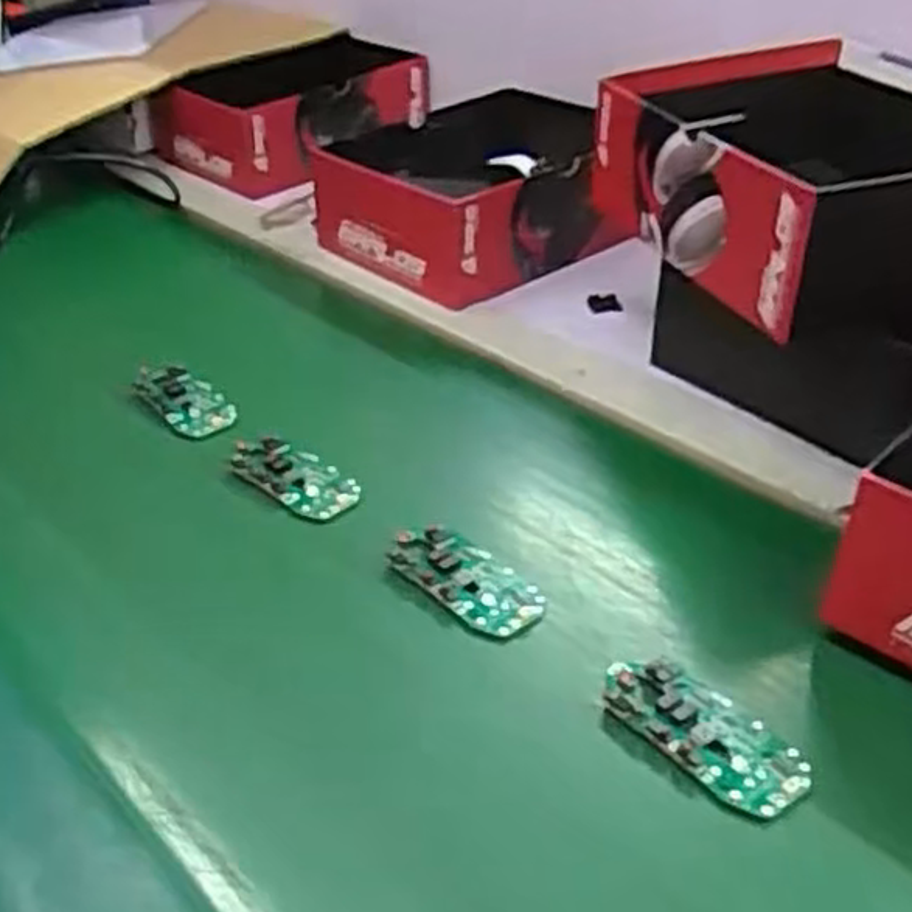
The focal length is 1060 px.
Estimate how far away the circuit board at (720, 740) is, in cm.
48.8
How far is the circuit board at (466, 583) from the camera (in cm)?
58.4
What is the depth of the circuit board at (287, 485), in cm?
67.7
